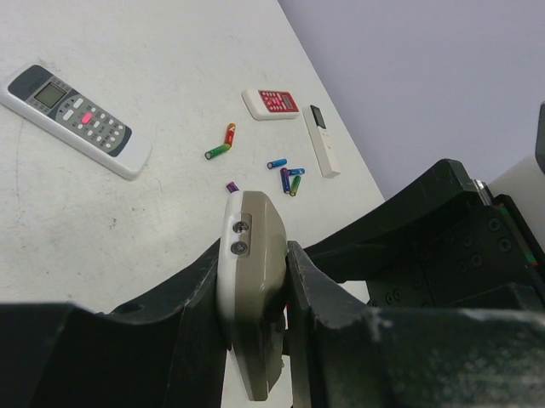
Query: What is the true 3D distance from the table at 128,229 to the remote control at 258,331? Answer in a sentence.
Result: The distance from the table at 128,229 to the remote control at 258,331 is 10.2 inches.
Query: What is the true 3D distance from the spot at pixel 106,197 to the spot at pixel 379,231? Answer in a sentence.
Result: The distance from the spot at pixel 106,197 to the spot at pixel 379,231 is 10.3 inches.
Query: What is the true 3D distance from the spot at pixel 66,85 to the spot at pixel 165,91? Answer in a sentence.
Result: The distance from the spot at pixel 66,85 to the spot at pixel 165,91 is 5.2 inches.
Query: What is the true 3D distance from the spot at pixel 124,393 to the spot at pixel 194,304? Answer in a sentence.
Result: The distance from the spot at pixel 124,393 to the spot at pixel 194,304 is 1.1 inches.
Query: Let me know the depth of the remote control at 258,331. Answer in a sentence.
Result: The remote control at 258,331 appears at a camera distance of 4.0 inches.
